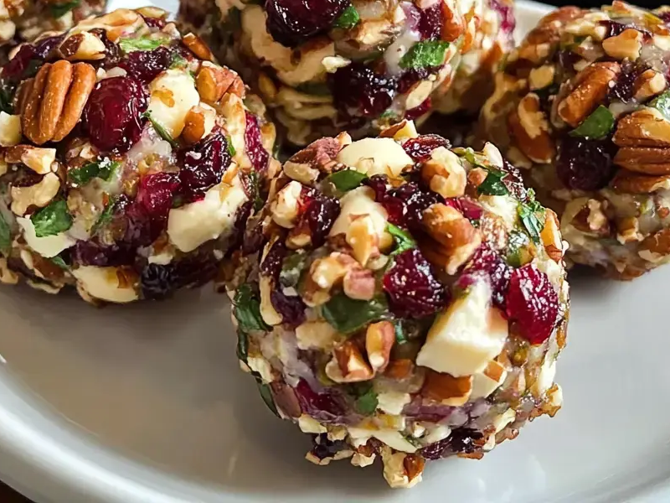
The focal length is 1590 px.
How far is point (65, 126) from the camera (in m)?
0.229
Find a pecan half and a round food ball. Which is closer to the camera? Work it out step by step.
Pecan half: at (54, 101), depth ~ 22.9 cm
Round food ball: at (403, 301), depth ~ 20.4 cm
Compare the depths: 20.4 < 22.9
Answer: round food ball
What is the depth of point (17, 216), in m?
0.233
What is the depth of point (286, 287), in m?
0.209
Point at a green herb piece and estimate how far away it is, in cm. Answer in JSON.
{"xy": [353, 313], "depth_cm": 20.4}
